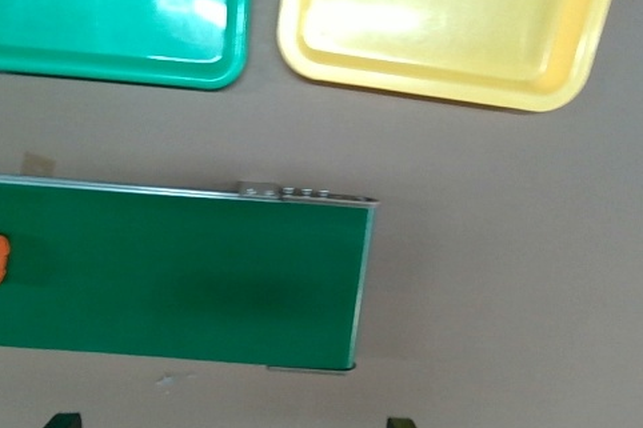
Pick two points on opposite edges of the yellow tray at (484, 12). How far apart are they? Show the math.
True span ≈ 26.7 cm
Edge pixels: (280, 15), (604, 15)
Span in the image = 604 - 280 = 324 px
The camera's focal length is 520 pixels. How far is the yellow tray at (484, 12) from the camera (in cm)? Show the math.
Distance = focal length · true span / span in the image = 520 · 26.7 / 324 = 42.9 cm
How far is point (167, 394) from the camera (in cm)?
55.1
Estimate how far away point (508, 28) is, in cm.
44.6
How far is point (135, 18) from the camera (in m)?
0.443
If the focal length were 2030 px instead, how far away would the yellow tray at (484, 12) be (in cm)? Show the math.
Distance = focal length · true span / span in the image = 2030 · 26.7 / 324 = 167.3 cm
